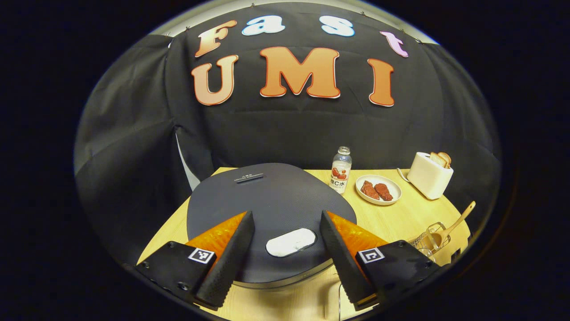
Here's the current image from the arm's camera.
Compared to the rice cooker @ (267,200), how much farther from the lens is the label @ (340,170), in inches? 8.9 in
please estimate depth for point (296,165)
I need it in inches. 28.4 in
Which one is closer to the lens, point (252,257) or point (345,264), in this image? point (345,264)
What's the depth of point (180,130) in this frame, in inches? 29.0 in
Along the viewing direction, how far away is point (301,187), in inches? 8.3 in
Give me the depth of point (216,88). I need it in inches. 23.2 in
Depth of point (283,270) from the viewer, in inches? 3.7 in
